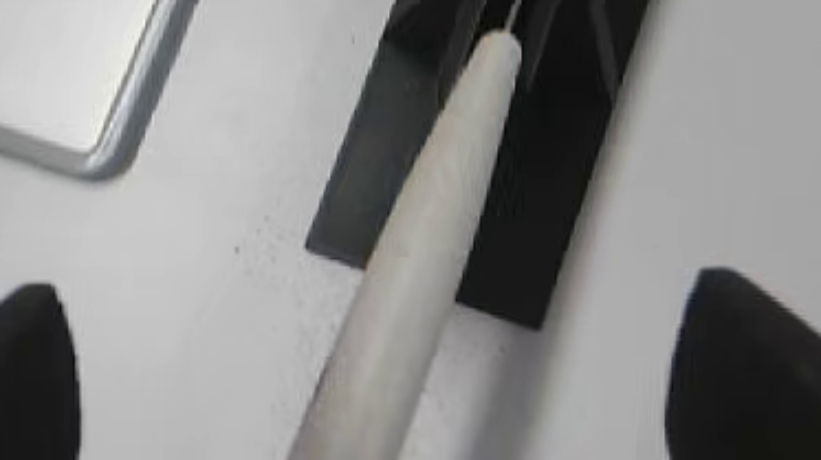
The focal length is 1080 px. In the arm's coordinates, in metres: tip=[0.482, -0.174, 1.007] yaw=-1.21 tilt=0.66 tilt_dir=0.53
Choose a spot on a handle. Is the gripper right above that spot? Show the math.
Handle: pixel (386, 381)
Where the gripper would land: (426, 373)
Offset right in the image: about -0.007 m
Offset up in the image: about -0.002 m
Image right, in the arm's axes = (cos(yaw), sin(yaw)) = (cos(-1.21), sin(-1.21)) = (0.353, -0.936)
Image up, in the arm's axes = (-sin(yaw), cos(yaw)) = (0.936, 0.353)
Move = offset right * image right + offset up * image up = -0.007 * (0.353, -0.936) + (-0.002) * (0.936, 0.353) = (-0.004, 0.006) m
Target = tip + move = (0.482, -0.174) + (-0.004, 0.006) = (0.478, -0.168) m
Length of the move = sqrt((-0.004)^2 + 0.006^2) = 0.007 m
Lined up (within 0.02 m)? 0.007 < 0.02, so yes
